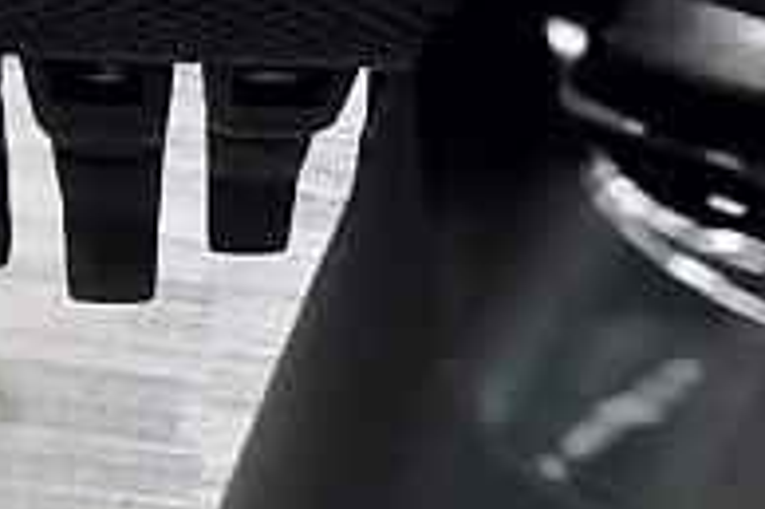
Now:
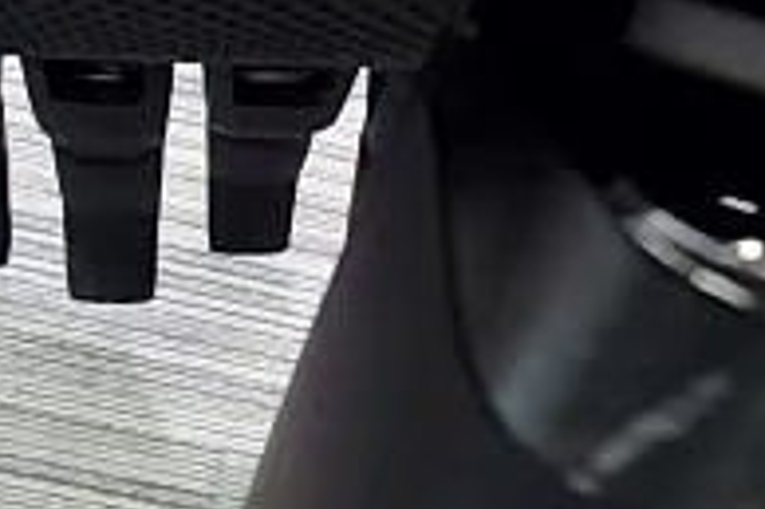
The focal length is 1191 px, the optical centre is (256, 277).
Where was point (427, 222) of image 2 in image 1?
on the gripper
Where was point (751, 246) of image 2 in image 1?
on the gripper
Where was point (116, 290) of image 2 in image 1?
on the gripper
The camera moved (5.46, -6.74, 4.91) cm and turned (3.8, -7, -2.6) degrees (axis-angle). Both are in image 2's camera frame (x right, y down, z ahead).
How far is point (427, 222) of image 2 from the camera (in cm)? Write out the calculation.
In image 1: it moves with the camera, so can't triangulate
Depth by eye ≈ 6.2 cm
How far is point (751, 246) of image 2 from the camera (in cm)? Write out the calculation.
In image 1: it moves with the camera, so can't triangulate
Depth by eye ≈ 5.6 cm
